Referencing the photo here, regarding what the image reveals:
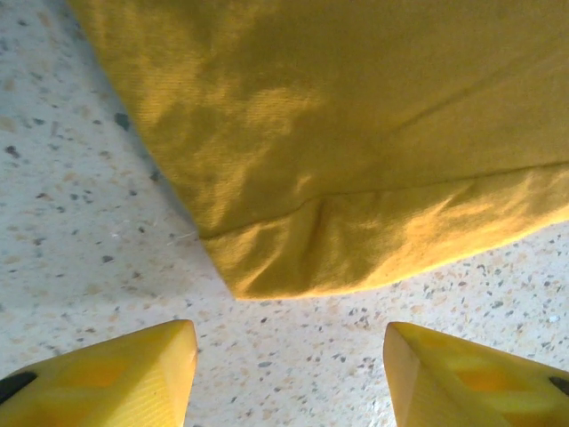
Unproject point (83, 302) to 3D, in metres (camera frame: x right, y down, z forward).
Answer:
(-0.061, 0.027, 0.104)

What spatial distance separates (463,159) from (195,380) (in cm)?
11.4

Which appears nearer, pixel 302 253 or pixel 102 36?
pixel 102 36

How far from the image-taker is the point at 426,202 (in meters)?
0.10

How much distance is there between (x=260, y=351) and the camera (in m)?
0.12

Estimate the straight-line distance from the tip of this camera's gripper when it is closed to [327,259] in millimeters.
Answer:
25

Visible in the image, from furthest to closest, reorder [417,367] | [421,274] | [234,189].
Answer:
[421,274] > [234,189] > [417,367]

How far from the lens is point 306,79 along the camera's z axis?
0.08m

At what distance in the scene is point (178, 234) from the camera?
0.10 metres

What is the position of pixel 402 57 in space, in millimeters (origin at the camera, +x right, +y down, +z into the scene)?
(29, -39, 85)

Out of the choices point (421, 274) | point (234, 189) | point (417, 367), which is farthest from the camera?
point (421, 274)

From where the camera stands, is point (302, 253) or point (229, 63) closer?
point (229, 63)

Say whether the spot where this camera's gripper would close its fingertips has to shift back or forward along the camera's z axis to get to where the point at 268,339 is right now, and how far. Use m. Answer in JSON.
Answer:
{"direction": "forward", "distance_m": 0.027}

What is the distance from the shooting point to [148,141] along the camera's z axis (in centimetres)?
8.5

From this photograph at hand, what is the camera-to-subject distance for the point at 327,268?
101 millimetres

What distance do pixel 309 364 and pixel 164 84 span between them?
4.14 inches

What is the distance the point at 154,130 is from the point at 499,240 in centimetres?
10.4

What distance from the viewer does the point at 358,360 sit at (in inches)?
5.16

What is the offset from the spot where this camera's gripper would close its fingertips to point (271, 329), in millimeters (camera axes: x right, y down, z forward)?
(-6, 6, 26)

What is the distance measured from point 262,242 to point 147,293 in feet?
0.13

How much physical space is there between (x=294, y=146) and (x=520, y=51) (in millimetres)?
64

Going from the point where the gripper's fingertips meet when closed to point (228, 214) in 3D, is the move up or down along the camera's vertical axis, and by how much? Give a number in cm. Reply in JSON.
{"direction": "up", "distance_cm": 3.4}

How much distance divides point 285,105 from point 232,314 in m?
0.07

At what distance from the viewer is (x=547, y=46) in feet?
0.29

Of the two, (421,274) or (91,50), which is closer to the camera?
(91,50)

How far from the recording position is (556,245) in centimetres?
12.4

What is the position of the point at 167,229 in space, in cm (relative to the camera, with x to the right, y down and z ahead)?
(-3.3, 0.5, 9.9)
